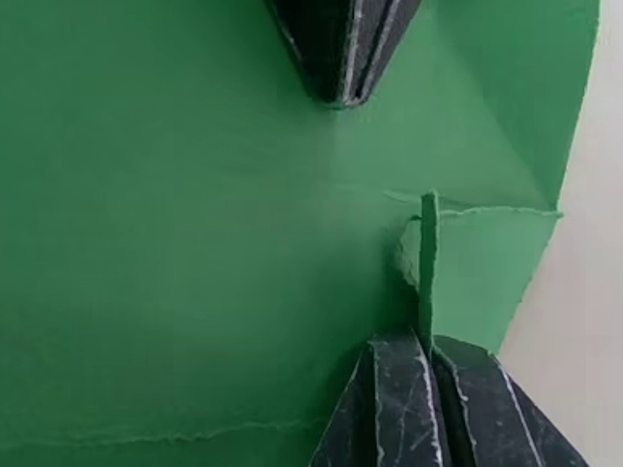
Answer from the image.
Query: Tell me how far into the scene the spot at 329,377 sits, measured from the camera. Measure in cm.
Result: About 9.9 centimeters
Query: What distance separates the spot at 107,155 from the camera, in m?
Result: About 0.091 meters
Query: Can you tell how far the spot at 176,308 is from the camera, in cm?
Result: About 8.9 centimeters
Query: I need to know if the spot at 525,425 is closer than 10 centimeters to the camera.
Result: Yes
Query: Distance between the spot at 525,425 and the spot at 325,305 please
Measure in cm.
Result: About 4.4 centimeters
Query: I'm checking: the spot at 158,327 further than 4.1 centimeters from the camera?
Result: Yes
